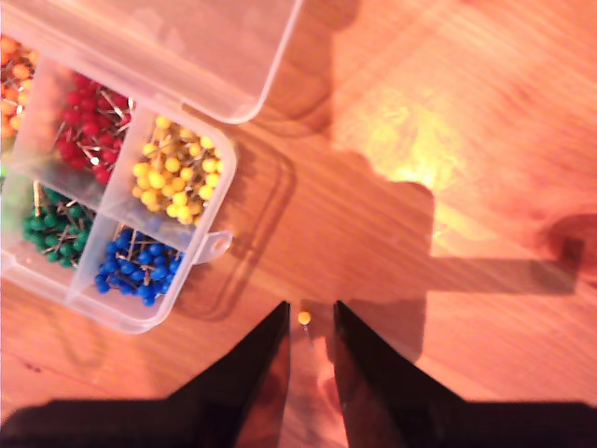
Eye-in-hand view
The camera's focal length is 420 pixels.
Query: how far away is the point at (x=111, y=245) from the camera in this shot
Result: 126 mm
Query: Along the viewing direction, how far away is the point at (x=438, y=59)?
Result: 113 mm
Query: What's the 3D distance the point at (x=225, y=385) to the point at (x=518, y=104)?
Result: 103 mm
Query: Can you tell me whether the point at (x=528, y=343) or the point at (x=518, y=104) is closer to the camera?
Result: the point at (x=518, y=104)
